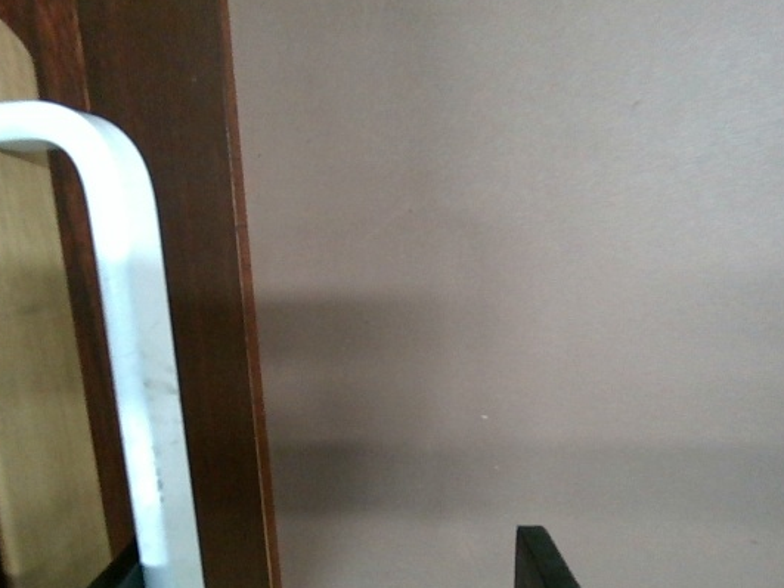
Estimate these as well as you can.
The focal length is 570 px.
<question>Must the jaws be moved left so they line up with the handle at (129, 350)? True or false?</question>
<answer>True</answer>
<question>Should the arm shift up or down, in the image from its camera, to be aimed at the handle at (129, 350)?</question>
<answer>Pointing the TCP at the handle at (129, 350) means moving it in the image up.</answer>
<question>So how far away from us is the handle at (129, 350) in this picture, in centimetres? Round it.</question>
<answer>The handle at (129, 350) has a depth from the camera of 11 centimeters.</answer>
